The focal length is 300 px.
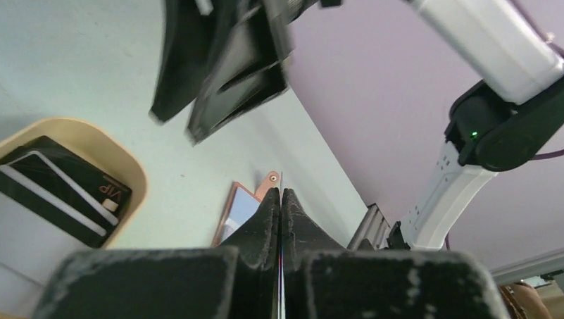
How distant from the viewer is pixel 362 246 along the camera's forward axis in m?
0.647

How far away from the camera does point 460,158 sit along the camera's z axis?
0.371 meters

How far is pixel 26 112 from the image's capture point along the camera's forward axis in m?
0.273

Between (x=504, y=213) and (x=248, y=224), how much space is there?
2.762ft

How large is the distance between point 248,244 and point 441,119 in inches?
31.38

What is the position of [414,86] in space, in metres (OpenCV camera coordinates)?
(0.337, -0.186, 0.763)

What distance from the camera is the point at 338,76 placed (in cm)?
84.1

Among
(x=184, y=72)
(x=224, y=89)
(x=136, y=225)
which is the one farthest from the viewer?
(x=136, y=225)

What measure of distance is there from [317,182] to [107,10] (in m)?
0.479

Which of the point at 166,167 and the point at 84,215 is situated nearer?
the point at 84,215

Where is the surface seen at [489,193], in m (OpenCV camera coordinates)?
(0.508, 0.083, 0.730)

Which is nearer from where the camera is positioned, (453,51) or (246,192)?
(246,192)

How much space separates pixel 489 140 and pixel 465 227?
540 mm

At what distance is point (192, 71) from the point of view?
9.50 inches

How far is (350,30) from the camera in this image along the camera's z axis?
31.54 inches

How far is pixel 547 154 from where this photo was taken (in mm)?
667

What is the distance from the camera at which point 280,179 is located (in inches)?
21.37

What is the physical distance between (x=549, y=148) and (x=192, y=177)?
30.65 inches

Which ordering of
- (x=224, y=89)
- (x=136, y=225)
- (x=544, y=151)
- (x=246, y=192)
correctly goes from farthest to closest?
1. (x=544, y=151)
2. (x=246, y=192)
3. (x=136, y=225)
4. (x=224, y=89)

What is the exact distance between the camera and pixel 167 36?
0.222 meters

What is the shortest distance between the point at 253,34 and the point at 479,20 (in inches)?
8.20

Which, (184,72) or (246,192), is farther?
(246,192)

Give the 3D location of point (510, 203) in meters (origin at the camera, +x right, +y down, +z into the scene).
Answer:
(0.547, 0.106, 0.714)
